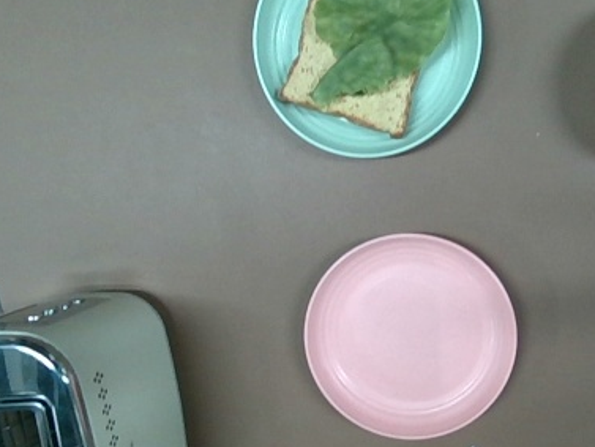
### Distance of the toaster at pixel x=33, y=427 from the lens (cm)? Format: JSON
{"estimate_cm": 47.7}

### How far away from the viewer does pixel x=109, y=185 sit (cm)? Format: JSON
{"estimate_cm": 63.2}

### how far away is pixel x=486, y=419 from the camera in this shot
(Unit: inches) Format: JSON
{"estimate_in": 22.5}

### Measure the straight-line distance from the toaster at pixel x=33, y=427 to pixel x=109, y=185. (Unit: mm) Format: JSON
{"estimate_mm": 246}

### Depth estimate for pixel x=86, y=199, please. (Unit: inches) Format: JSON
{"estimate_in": 25.1}

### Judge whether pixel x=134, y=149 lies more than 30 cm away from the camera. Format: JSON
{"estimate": true}

